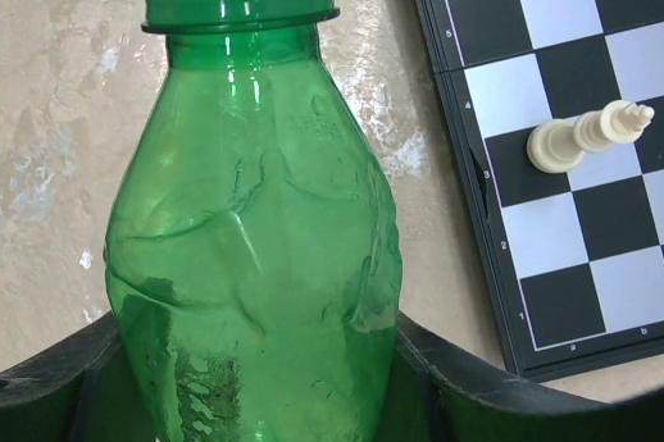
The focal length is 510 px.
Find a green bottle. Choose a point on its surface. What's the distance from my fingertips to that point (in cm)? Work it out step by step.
Where the fingertips would meet: pixel (260, 294), depth ≈ 14.9 cm
Green bottle: pixel (253, 256), depth ≈ 7.9 cm
Ahead = object depth - fingertip depth = 7.9 - 14.9 = -7.0 cm
Right of the fingertips ≈ 0.0 cm
Down from the fingertips ≈ -1.4 cm
Straight-line distance = √(ahead² + right² + down²) = √((-7.0)² + 0.0² + (-1.4)²) = 7.1 cm
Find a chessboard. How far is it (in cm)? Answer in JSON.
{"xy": [541, 10], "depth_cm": 24.7}
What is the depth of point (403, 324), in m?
0.11
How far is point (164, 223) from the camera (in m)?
0.08
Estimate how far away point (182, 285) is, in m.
0.08
